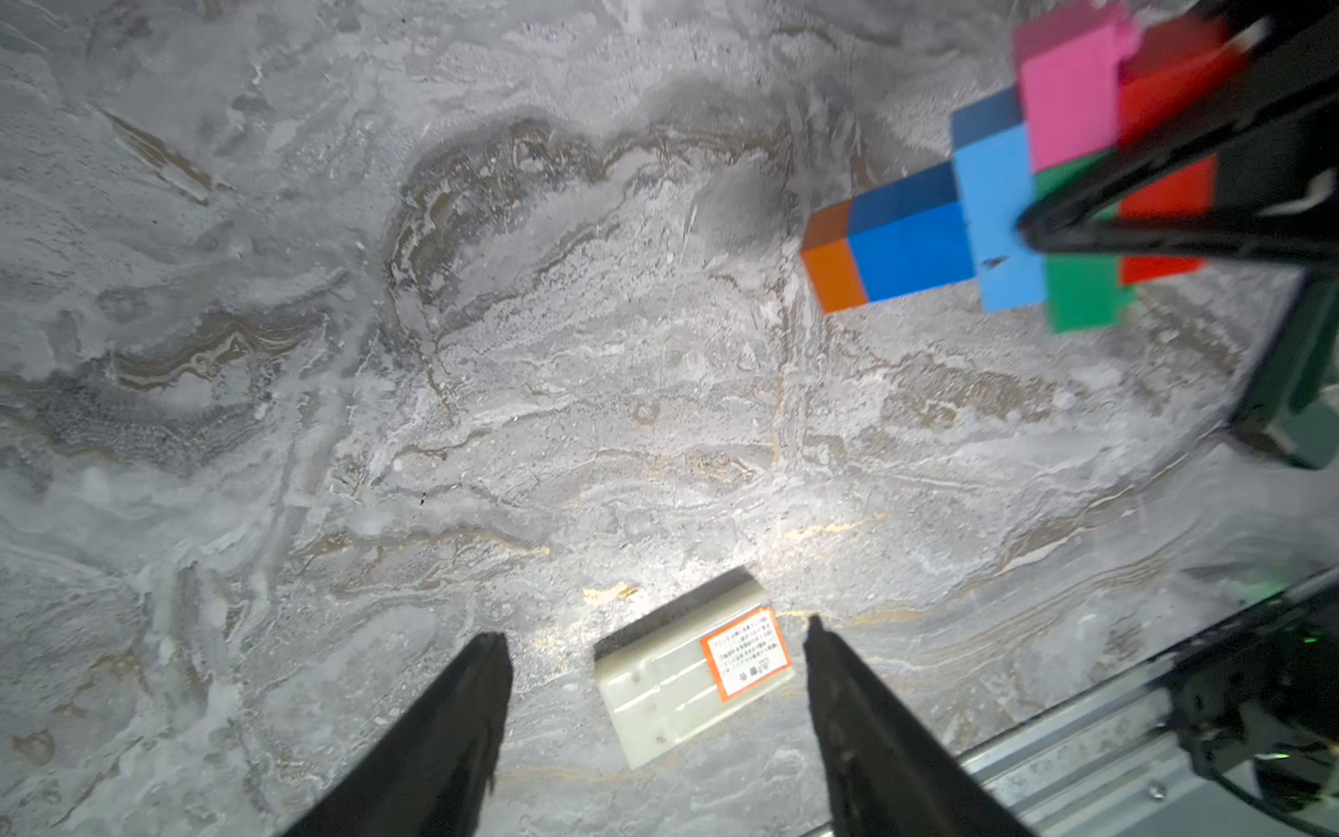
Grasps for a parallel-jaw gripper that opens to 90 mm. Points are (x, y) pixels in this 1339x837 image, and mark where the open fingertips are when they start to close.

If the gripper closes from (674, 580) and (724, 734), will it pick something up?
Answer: Yes

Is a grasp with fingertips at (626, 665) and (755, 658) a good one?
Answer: No

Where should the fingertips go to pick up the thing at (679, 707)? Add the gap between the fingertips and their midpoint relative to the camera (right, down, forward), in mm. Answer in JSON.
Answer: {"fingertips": [[662, 594], [721, 729]], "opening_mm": 79, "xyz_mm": [17, 133, 250]}

